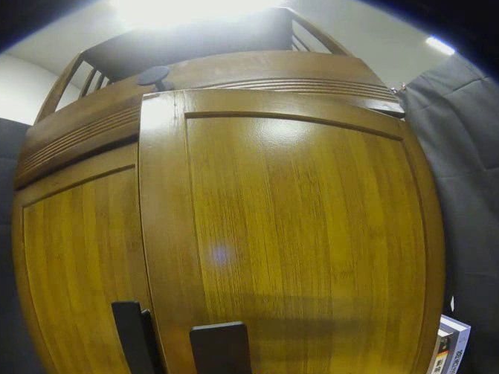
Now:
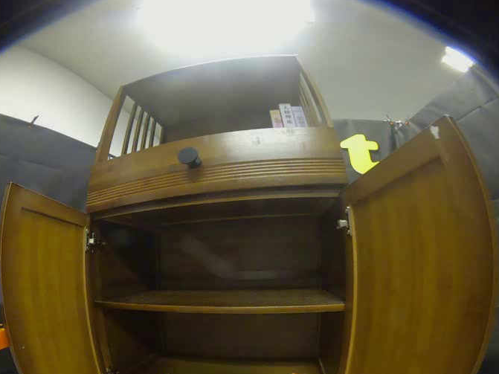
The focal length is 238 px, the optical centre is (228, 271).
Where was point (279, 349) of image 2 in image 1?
hidden
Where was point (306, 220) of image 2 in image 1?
hidden
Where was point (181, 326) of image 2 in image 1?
hidden
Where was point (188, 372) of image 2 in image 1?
out of view
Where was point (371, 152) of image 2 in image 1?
hidden
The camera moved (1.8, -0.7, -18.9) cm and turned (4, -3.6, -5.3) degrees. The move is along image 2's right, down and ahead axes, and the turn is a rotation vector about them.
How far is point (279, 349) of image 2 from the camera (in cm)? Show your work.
In image 1: hidden, so can't triangulate
Depth by eye ≈ 75.9 cm
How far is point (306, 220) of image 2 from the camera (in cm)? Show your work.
In image 1: hidden, so can't triangulate
Depth by eye ≈ 70.4 cm
